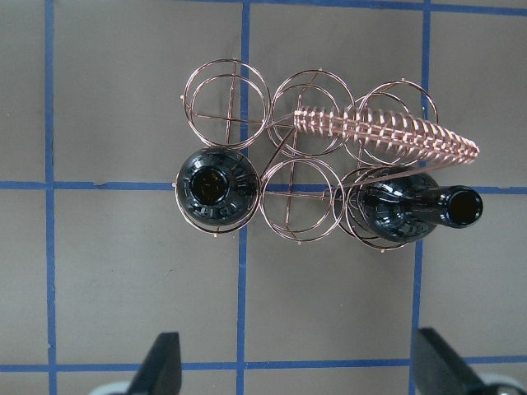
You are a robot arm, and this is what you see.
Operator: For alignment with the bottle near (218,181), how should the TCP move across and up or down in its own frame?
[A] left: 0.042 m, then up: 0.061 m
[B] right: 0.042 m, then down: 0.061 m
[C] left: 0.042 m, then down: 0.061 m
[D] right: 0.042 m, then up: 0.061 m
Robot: A
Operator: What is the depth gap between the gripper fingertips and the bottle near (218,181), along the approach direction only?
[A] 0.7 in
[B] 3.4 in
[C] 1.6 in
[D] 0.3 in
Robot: B
